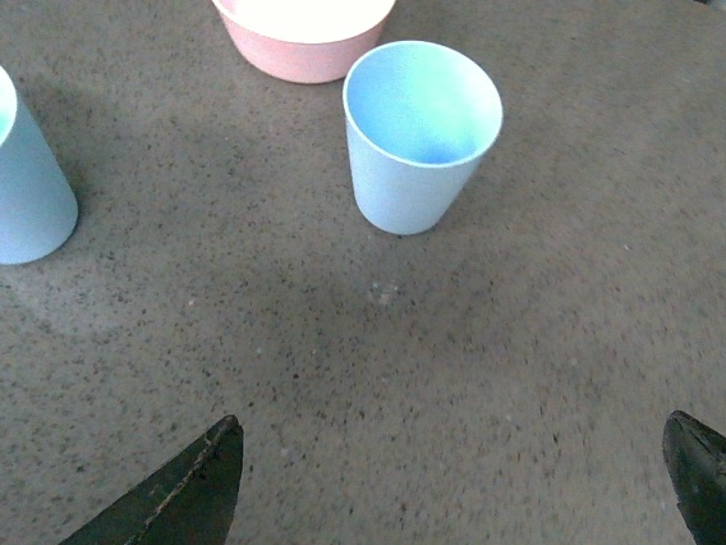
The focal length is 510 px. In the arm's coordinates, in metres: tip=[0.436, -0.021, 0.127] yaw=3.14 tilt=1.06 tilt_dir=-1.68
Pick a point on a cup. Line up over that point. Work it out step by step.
Cup: at (422, 105)
Spot straight below the gripper: (358, 532)
Gap right in the image ≈ 0.013 m
Gap up in the image ≈ 0.207 m
Image right, in the arm's axes = (cos(yaw), sin(yaw)) = (cos(3.14), sin(3.14)) = (-1.000, 0.002)
Image up, in the arm's axes = (-sin(yaw), cos(yaw)) = (-0.002, -1.000)
Move = gap right * image right + gap up * image up = 0.013 * (-1.000, 0.002) + 0.207 * (-0.002, -1.000) = (-0.013, -0.207) m
New position = tip + move = (0.436, -0.021) + (-0.013, -0.207) = (0.423, -0.228) m
Distance to move = sqrt((-0.013)^2 + (-0.207)^2) = 0.207 m
Already lined up (within 0.02 m)? 0.207 >= 0.02, so no
